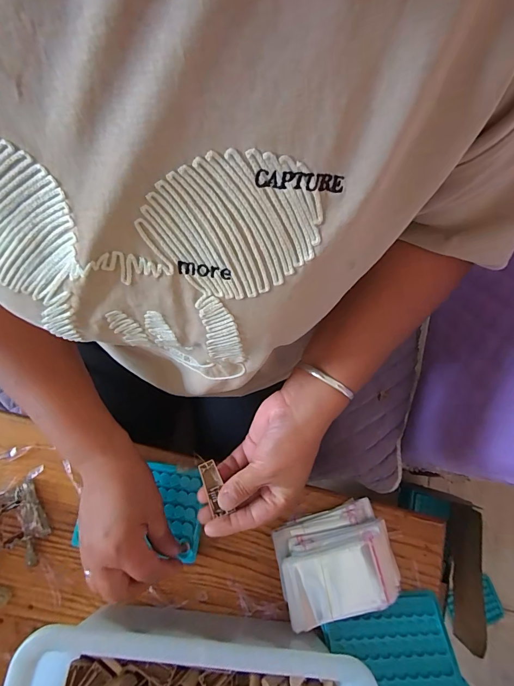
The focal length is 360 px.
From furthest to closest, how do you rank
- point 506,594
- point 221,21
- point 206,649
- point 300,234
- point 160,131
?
point 506,594, point 206,649, point 300,234, point 160,131, point 221,21

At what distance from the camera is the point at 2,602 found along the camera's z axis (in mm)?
370

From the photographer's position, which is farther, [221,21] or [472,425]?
[472,425]

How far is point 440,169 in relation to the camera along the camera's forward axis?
0.553 feet

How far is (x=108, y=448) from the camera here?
1.063 feet

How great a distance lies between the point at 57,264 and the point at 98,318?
0.042m

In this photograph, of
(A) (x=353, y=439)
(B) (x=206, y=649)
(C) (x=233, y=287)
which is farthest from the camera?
(A) (x=353, y=439)

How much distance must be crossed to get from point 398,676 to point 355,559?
10.7cm

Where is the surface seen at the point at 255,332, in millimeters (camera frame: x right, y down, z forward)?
(-1, -6, 225)

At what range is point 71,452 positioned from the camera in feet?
1.032

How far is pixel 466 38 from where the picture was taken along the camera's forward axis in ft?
0.404

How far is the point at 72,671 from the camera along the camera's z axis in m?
0.327

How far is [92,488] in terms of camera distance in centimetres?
31.5

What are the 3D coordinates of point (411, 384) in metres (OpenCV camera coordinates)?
(0.250, 0.067, 0.576)

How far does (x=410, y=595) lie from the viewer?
38.9 cm

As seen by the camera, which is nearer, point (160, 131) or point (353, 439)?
point (160, 131)

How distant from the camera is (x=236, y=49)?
0.124 meters

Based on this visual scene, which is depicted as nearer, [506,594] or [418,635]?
[418,635]

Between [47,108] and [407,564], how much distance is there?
0.497 m

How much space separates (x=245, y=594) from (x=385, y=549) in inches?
6.17

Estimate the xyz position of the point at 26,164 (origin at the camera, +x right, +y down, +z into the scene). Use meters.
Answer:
(-0.104, -0.081, 0.162)

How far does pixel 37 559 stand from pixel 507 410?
53.1 centimetres

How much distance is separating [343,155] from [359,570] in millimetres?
382
